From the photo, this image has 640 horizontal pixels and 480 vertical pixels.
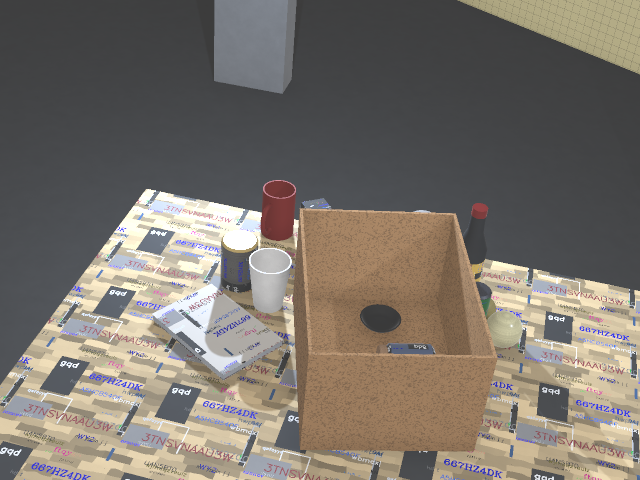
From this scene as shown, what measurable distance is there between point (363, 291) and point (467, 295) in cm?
29.1

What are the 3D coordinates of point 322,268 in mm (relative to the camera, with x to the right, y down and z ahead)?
(5, 56, 1893)

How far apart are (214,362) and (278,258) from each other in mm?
259

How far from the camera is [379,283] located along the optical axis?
192.4 cm

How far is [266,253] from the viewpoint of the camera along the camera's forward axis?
189.1cm

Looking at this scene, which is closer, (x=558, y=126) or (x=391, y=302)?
(x=391, y=302)

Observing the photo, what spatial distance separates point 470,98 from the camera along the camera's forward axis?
427.9cm

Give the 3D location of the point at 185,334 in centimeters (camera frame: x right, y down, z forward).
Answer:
(-25.4, 17.8, 180.8)

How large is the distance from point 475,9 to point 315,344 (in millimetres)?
3674

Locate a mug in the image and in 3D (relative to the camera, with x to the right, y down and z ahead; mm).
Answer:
(278, 210), at (-89, -63, 2044)

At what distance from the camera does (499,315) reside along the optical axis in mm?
1837

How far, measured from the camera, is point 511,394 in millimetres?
1765

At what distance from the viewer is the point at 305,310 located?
1.59 m

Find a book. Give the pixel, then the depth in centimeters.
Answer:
(217, 331), 182.1 centimeters

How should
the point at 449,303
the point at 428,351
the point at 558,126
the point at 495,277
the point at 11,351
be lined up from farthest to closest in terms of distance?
the point at 558,126, the point at 11,351, the point at 495,277, the point at 449,303, the point at 428,351

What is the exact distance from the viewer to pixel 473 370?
153.0cm

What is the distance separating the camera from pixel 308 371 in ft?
4.96

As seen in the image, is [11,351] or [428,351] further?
[11,351]

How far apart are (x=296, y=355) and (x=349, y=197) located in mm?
1830
